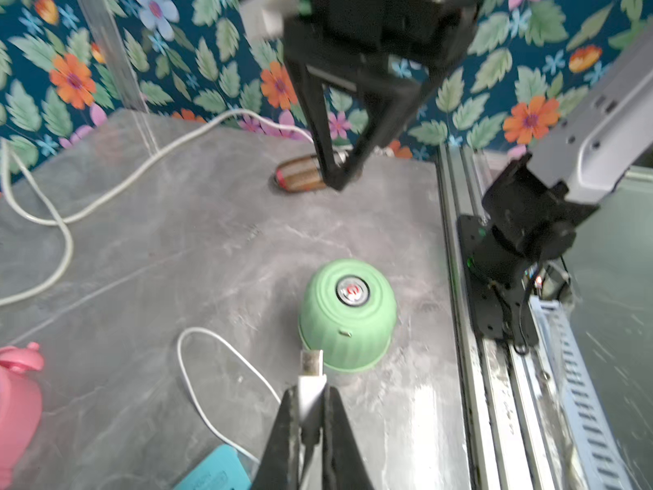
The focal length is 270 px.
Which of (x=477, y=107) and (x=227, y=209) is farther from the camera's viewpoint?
(x=477, y=107)

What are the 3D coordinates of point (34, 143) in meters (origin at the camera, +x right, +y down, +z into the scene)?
(-0.515, -0.167, 0.462)

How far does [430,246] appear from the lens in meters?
0.44

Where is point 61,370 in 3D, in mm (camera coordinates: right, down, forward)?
(-282, 125, 279)

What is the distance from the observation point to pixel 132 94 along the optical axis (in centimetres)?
61.3

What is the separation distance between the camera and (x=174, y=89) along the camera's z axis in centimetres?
60.4

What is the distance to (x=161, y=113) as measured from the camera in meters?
0.65

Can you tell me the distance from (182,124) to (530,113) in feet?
2.42

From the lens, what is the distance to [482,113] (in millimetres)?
548

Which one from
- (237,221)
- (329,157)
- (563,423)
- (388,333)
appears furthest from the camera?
(237,221)

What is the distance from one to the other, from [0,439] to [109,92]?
0.63 meters

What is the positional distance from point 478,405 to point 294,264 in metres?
0.27

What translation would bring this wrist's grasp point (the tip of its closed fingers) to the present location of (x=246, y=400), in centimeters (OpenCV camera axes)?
(-7.9, 9.9, 18.3)

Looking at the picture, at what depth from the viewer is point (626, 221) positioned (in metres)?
0.51

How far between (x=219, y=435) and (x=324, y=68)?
11.61 inches

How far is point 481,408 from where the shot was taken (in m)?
0.29

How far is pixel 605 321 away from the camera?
37.1 cm

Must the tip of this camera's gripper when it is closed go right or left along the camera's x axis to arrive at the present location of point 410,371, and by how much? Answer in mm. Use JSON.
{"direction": "right", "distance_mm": 97}

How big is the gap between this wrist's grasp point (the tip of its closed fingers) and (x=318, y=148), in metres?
0.12

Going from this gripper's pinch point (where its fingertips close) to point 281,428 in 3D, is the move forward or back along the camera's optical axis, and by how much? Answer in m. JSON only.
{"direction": "back", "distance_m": 0.023}

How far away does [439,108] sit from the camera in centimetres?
55.1

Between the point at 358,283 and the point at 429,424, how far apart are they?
0.528ft

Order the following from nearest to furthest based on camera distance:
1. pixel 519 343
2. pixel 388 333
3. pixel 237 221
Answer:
1. pixel 388 333
2. pixel 519 343
3. pixel 237 221

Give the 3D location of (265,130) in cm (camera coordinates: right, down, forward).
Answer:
(-14.5, -25.1, 63.5)

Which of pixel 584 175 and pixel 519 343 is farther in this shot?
pixel 519 343

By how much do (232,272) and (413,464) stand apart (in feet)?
0.95

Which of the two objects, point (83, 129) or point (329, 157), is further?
point (83, 129)
